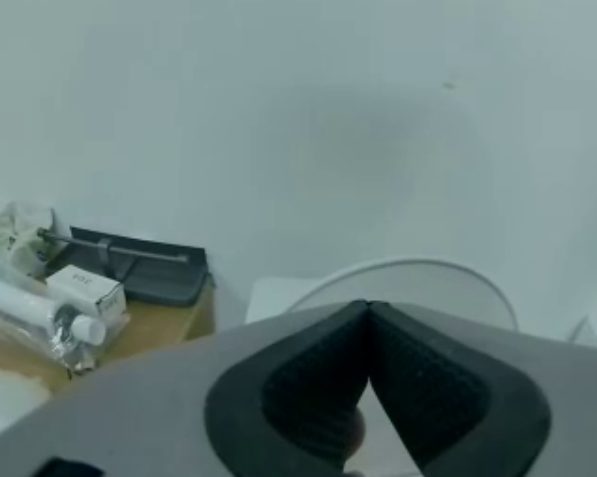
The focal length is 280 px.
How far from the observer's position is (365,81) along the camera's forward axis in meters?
0.39

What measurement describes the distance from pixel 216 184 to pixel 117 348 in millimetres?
281

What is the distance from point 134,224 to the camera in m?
0.51

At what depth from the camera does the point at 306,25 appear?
36.4 centimetres

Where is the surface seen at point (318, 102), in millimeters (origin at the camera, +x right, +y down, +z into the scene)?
(26, -213, 411)

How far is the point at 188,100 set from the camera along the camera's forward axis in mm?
418

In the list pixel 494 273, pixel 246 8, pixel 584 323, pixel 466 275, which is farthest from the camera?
pixel 584 323

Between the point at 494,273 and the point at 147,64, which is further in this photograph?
the point at 494,273

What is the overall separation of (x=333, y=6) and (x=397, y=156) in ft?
0.90

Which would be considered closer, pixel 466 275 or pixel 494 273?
pixel 466 275

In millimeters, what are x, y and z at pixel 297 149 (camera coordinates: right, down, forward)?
(-4, -142, 441)

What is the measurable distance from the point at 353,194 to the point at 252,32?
31.4cm

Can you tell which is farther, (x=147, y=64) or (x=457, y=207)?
(x=457, y=207)

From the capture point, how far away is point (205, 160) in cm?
45.5

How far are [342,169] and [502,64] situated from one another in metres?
0.36

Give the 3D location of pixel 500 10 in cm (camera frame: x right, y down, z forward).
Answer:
(35.9, -40.6, 32.0)

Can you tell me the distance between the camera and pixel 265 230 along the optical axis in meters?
0.50

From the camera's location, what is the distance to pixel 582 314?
1.967 feet

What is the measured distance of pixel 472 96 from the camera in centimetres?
39.1

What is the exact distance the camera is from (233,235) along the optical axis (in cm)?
50.5

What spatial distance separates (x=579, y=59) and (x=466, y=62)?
1.020ft

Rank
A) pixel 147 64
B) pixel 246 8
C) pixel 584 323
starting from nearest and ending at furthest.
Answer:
pixel 246 8, pixel 147 64, pixel 584 323

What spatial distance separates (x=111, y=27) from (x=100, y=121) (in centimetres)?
16.3
